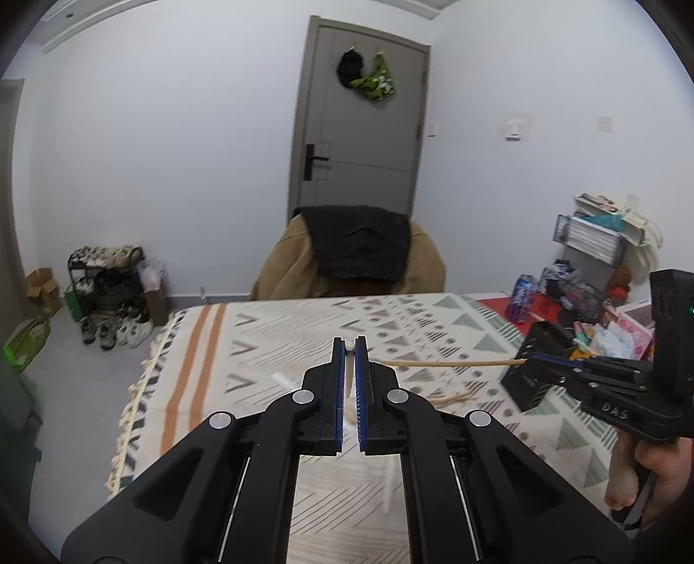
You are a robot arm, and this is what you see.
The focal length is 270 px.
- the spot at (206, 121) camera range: 4.1 feet
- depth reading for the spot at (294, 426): 0.2 feet
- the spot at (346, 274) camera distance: 2.1 feet
